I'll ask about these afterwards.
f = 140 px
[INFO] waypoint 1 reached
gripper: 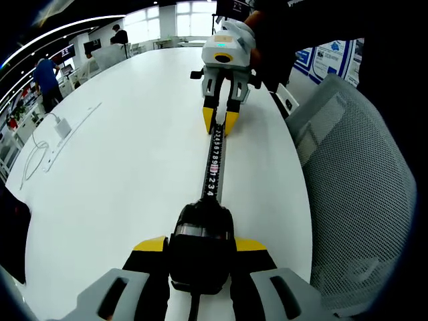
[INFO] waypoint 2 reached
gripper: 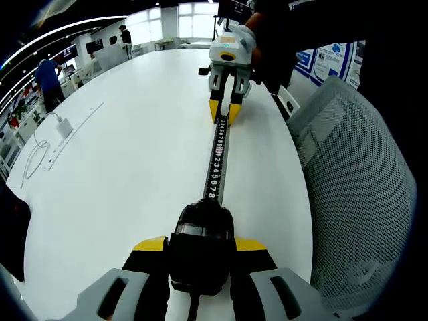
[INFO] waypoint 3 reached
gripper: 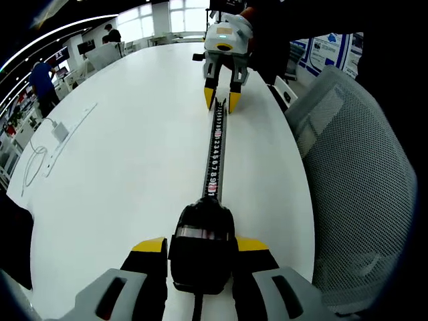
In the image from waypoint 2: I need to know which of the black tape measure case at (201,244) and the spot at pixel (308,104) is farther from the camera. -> The spot at pixel (308,104) sits farther back.
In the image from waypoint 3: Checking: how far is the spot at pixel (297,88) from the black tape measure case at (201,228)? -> Best guess: 1878 mm.
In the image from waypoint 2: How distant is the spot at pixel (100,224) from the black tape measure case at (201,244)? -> 175 mm
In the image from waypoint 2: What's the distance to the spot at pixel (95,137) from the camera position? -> It's roughly 259 mm from the lens.
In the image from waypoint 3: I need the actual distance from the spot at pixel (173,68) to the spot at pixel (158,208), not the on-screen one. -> They're about 573 mm apart.
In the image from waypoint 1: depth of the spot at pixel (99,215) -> Somewhere near 163 mm.
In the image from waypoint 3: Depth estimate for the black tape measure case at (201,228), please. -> About 85 mm.
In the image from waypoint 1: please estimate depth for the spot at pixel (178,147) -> The spot at pixel (178,147) sits about 242 mm away.
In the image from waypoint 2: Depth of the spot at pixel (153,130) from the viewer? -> About 270 mm.
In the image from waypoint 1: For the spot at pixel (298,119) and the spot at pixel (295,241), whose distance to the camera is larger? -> Looks like the spot at pixel (298,119).
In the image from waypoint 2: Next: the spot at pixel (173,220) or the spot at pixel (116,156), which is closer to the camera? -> Should be the spot at pixel (173,220).
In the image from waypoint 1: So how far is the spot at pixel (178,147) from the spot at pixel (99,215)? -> 174 mm or so.
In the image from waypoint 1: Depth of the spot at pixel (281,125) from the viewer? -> Depth: 302 mm.
